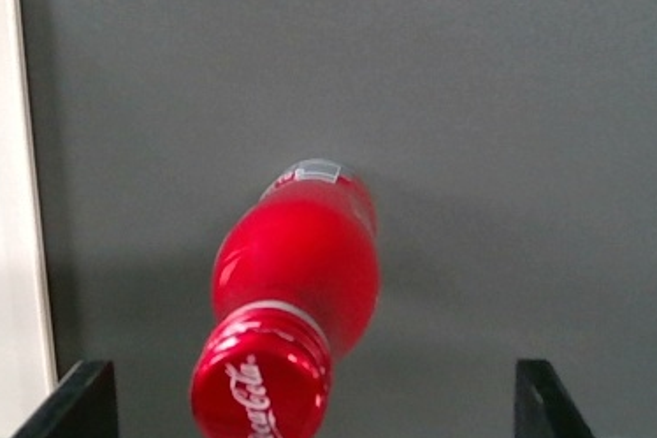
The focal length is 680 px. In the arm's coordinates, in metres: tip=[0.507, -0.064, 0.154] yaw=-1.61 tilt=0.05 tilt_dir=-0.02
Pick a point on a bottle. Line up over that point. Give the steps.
Bottle: at (292, 299)
Spot straight below the gripper: (308, 372)
Error right in the image ~ -0.004 m
Error up in the image ~ 0.016 m
Image right, in the arm's axes = (cos(yaw), sin(yaw)) = (cos(-1.61), sin(-1.61)) = (-0.039, -0.999)
Image up, in the arm's axes = (-sin(yaw), cos(yaw)) = (0.999, -0.039)
Move = error right * image right + error up * image up = -0.004 * (-0.039, -0.999) + 0.016 * (0.999, -0.039) = (0.016, 0.003) m
Goal = tip + move = (0.507, -0.064) + (0.016, 0.003) = (0.523, -0.061) m
Distance to move = sqrt(0.016**2 + 0.003**2) = 0.016 m
Lined up to begin with (within 0.02 m)? 0.016 < 0.02, so yes
